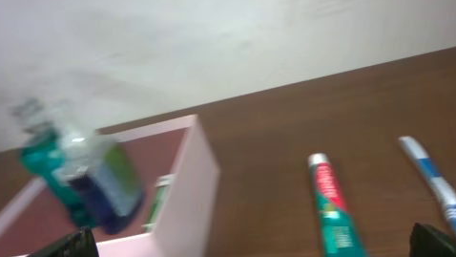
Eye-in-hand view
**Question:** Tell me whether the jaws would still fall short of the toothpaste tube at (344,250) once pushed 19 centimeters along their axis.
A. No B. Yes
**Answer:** A.

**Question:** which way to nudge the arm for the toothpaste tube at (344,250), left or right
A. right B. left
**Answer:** A.

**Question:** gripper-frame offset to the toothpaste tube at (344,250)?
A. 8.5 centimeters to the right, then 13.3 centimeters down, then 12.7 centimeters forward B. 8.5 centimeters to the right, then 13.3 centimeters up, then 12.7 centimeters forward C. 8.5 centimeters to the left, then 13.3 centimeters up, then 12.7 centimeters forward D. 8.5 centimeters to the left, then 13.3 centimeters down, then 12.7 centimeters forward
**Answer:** A.

